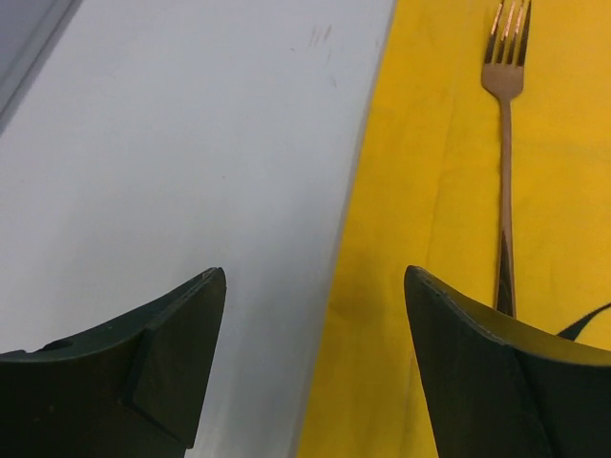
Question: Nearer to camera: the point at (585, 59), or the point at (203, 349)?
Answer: The point at (203, 349)

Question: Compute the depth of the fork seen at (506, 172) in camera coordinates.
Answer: Roughly 19.3 centimetres

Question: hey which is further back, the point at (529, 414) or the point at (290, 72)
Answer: The point at (290, 72)

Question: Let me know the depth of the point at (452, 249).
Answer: Roughly 18.0 centimetres

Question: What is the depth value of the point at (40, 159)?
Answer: Roughly 20.6 centimetres

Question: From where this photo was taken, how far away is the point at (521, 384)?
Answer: Roughly 6.4 centimetres

